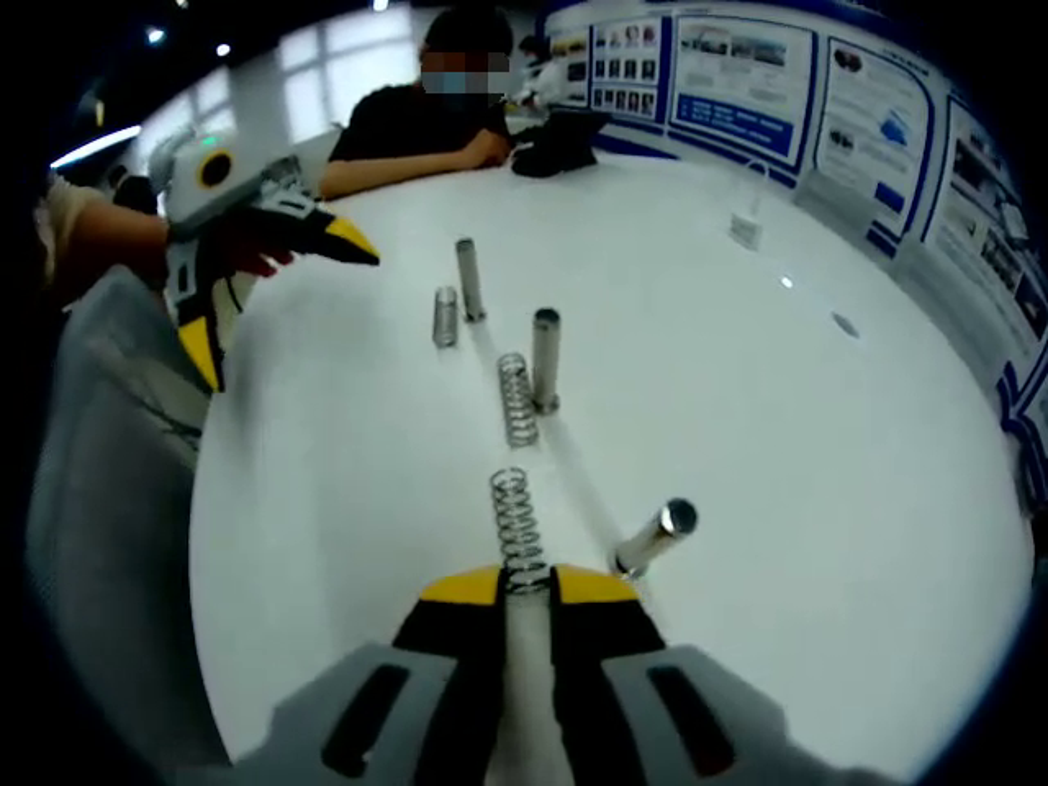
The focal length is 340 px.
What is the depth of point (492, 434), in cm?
17.0
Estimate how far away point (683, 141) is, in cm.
185.9
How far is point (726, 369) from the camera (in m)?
0.200
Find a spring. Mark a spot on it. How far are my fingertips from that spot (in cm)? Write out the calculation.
Where the fingertips would meet: at (540, 560), depth ≈ 12.5 cm
Spring: at (526, 565), depth ≈ 12.8 cm
Ahead = object depth − fingertip depth = 12.8 − 12.5 = 0.3 cm
Right of the fingertips ≈ -0.5 cm
Down from the fingertips ≈ 0.4 cm
Distance = √(ahead² + right² + down²) = √(0.3² + (-0.5)² + 0.4²) = 0.7 cm
